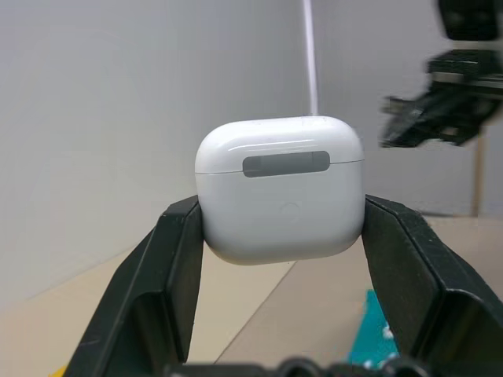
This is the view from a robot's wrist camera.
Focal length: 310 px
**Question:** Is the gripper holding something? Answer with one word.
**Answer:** Yes

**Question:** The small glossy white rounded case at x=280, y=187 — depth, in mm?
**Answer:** 88 millimeters

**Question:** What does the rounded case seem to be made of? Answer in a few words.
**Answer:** Glossy hard plastic

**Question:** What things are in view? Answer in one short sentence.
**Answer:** There is a white rounded case between two black gripper fingers, a blurry black device at the upper right, a teal item, a bit of something yellow, a light tabletop and a pale wall.

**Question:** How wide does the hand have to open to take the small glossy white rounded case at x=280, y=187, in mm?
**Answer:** 48 millimeters

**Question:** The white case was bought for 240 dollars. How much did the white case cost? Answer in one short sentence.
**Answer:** The white case cost 240 dollars.

